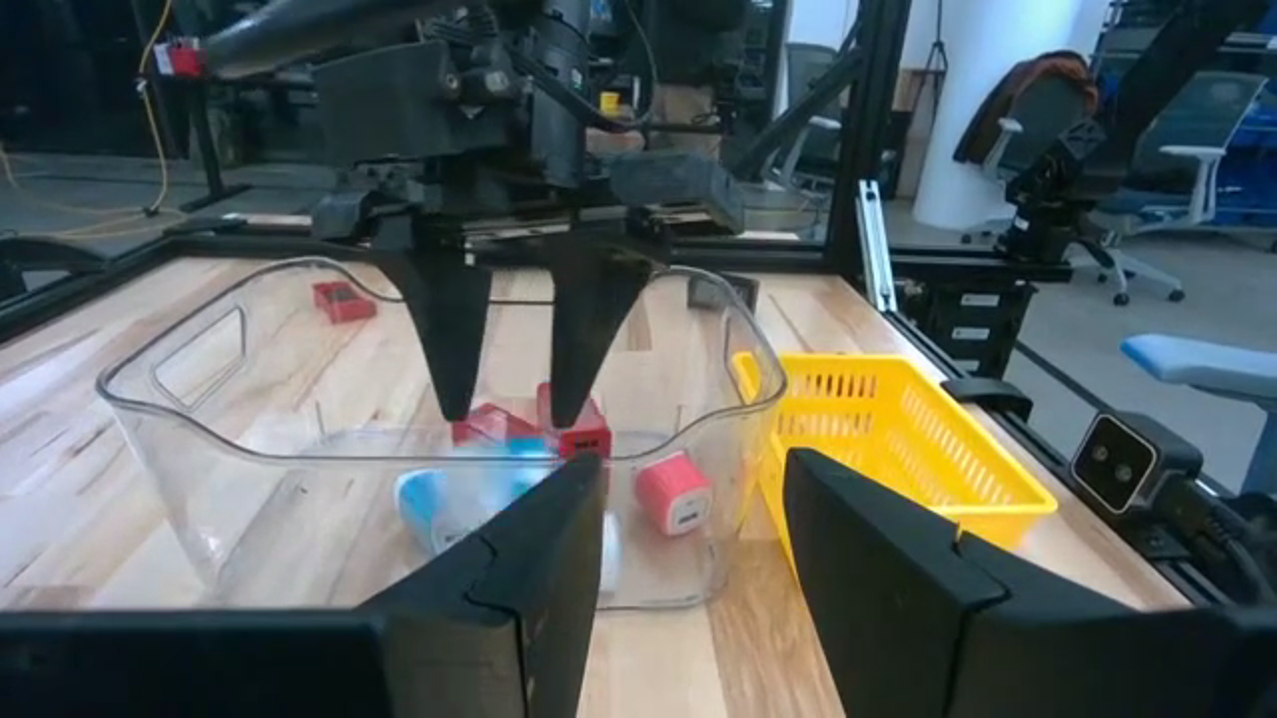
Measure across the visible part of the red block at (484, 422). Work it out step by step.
Real size ≈ 3.7 cm
Edge pixels: (451, 424), (525, 421)
Size in pixels = √((525 - 451)² + (424 - 421)²) = 74 px
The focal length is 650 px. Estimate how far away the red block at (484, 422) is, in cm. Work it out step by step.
Depth = focal length × real size / size in pixels = 650 × 3.7 / 74 = 32.5 cm
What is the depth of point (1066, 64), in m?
3.445
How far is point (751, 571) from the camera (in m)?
0.317
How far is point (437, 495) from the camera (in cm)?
24.2
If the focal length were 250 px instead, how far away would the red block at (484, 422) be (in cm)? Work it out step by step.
Depth = focal length × real size / size in pixels = 250 × 3.7 / 74 = 12.5 cm
